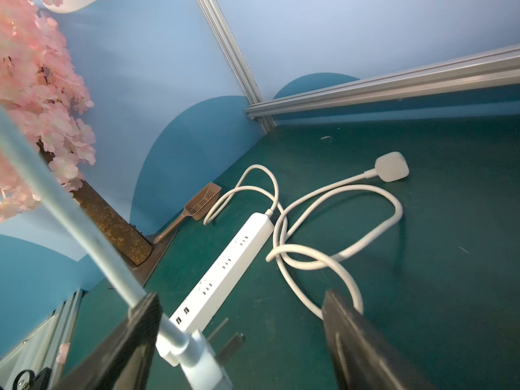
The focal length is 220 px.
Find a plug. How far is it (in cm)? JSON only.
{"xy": [392, 168], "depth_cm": 29.9}
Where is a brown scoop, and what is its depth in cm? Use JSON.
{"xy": [210, 190], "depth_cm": 60.2}
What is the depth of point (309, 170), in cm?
44.2
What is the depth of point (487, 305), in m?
0.171
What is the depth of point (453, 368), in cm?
15.7
